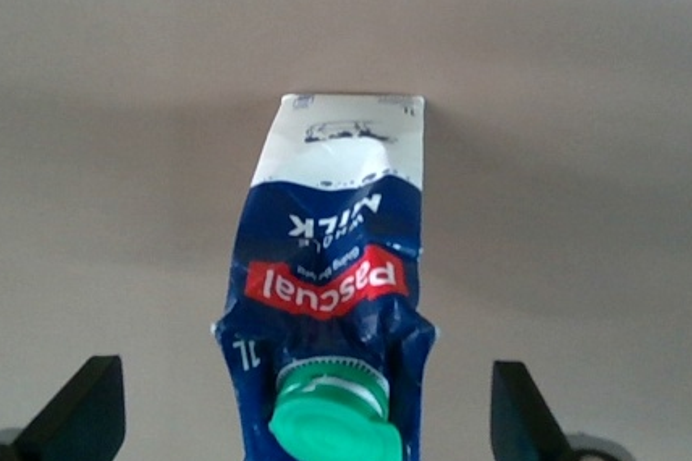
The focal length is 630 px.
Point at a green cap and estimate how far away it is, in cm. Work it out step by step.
Location: (330, 413)
Opposite edges: (274, 415), (387, 415)
Span in the image = 387 − 274 = 113 px
Physical span ≈ 2.8 cm
Depth = focal length × physical span ÷ span in the image = 630 × 2.8 ÷ 113 = 15.6 cm
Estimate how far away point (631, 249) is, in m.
0.354
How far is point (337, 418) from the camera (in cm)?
15.3
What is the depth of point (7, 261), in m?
0.380
